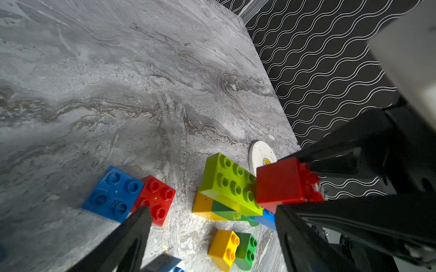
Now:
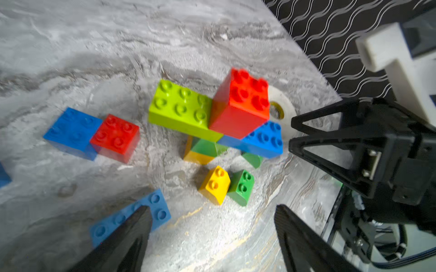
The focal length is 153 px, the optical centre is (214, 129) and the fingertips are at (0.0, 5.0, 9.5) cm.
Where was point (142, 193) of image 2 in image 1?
[158, 262]
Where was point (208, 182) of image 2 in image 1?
[225, 251]
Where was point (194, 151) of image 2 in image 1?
[212, 212]
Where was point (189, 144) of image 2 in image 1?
[206, 203]
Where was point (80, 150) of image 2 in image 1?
[115, 220]
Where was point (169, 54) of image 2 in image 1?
[191, 97]
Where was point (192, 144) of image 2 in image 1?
[212, 206]
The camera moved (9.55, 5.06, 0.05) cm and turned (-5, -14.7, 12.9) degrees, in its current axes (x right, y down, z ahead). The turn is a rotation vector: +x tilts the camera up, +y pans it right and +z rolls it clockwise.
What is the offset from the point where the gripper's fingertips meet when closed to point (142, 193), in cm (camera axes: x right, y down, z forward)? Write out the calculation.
In image 1: (158, 262)
Lens distortion: small
With the camera's turn undone = (158, 262) rotated by (5, 14.7, -12.9) degrees = (228, 240)
Disparity in x = 228 - 142 = 86 px
Pixels from centre = 228 - 214 = 14 px
Depth = (focal length * move right - pixels from centre * move ahead) / disparity = (153 * 9.55 - 14 * 0.05) / 86 = (1461.15 - 0.7) / 86 = 1460.45 / 86 = 17.0 cm
Right of the camera: about -8.0 cm
Down from the camera: about 6.8 cm
From the fingertips = (right, down, depth) - fingertips = (-8.0, 6.8, 17.0) - (0.0, 5.0, 9.5) = (-8.0, 1.8, 7.5) cm
If I closed now, would that point be between the fingertips? no
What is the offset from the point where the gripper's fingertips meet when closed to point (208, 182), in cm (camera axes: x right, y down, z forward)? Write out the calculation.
In image 1: (225, 251)
Lens distortion: small
With the camera's turn undone = (225, 251) rotated by (5, 14.7, -12.9) degrees = (290, 229)
Disparity in x = 290 - 208 = 82 px
Pixels from centre = 290 - 214 = 76 px
Depth = (focal length * move right - pixels from centre * move ahead) / disparity = (153 * 9.55 - 76 * 0.05) / 82 = (1461.15 - 3.8) / 82 = 1457.35 / 82 = 17.8 cm
Right of the camera: about -0.7 cm
Down from the camera: about 5.9 cm
From the fingertips = (right, down, depth) - fingertips = (-0.7, 5.9, 17.8) - (0.0, 5.0, 9.5) = (-0.7, 0.9, 8.3) cm
If I closed now, would that point be between the fingertips? no
